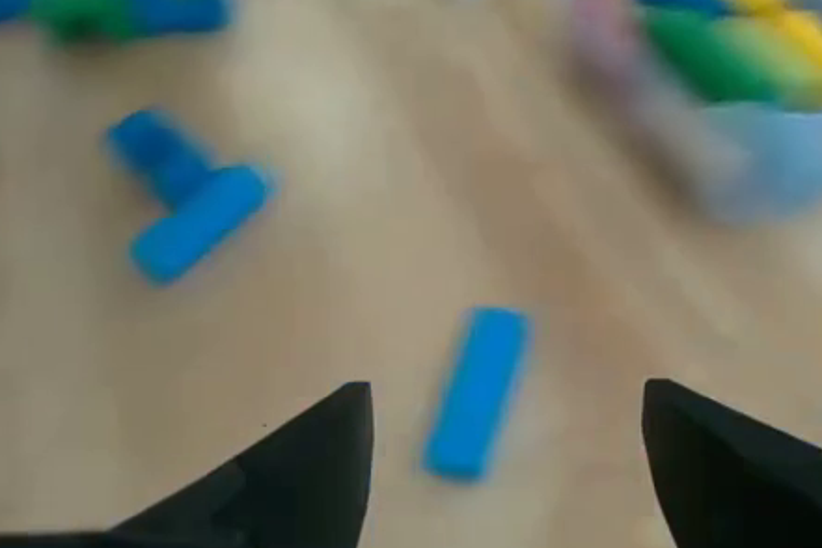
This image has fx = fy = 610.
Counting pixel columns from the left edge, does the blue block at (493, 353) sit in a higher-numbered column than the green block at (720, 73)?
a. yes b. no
b

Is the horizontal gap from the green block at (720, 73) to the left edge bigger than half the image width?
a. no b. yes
b

